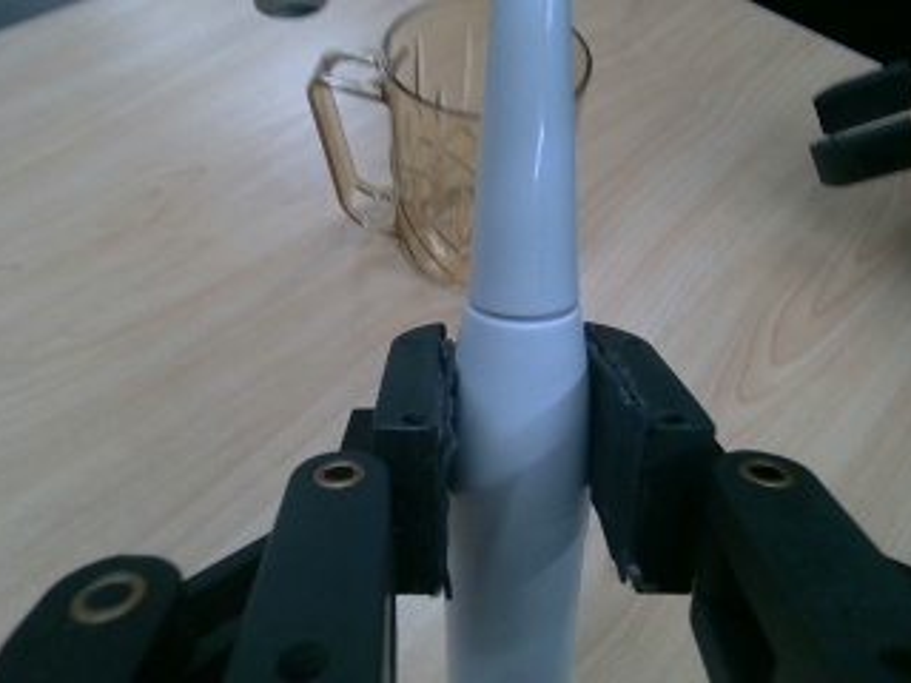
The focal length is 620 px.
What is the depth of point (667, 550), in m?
0.079
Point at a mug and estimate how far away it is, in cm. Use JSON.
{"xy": [425, 69], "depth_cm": 25.0}
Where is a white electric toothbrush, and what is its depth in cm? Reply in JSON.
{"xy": [519, 505], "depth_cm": 9.5}
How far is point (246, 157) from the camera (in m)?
0.334
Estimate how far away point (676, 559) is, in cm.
7.9
